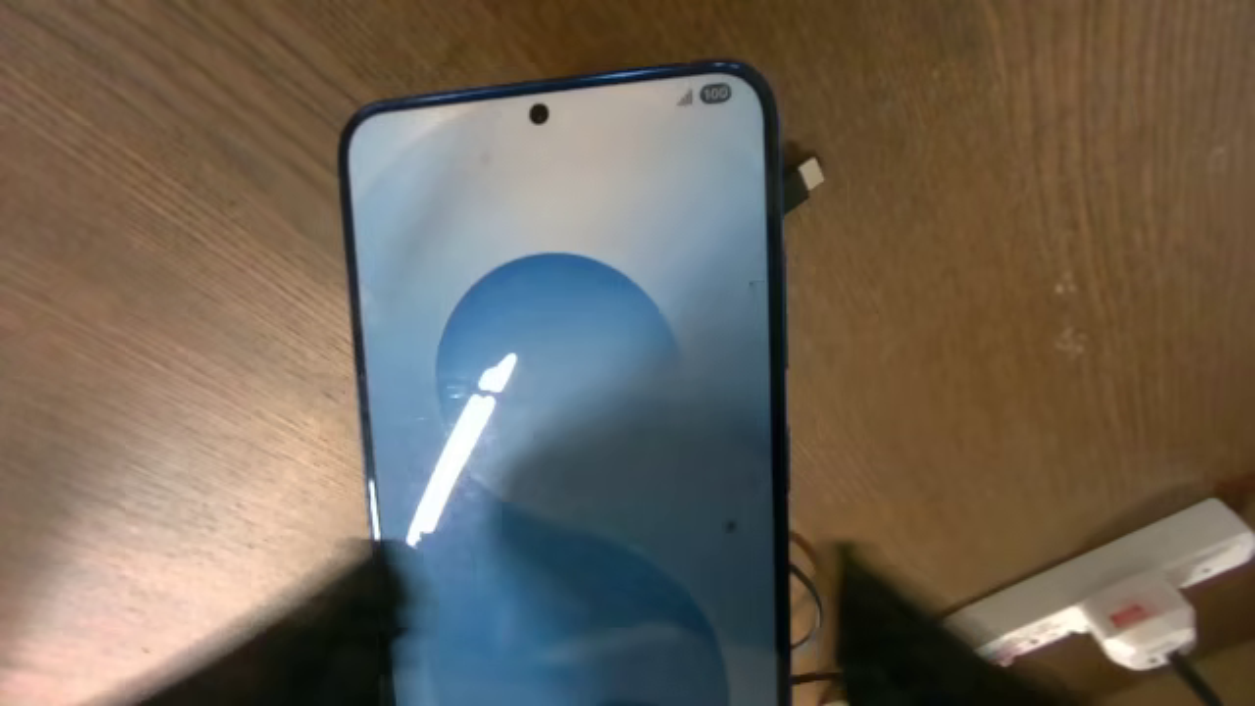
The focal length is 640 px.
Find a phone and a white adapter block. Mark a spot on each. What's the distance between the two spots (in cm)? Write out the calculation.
Phone: at (563, 202), depth ≈ 8.2 cm
White adapter block: at (1197, 546), depth ≈ 37.1 cm
Gap across the image ≈ 36.8 cm
Depth gap = 37.1 - 8.2 = 28.9 cm
Distance = sqrt(gap across the image^2 + depth gap^2) = sqrt(36.8^2 + 28.9^2) = 46.8 cm
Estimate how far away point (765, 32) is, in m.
0.15
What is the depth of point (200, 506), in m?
0.22
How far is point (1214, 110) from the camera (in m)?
0.19
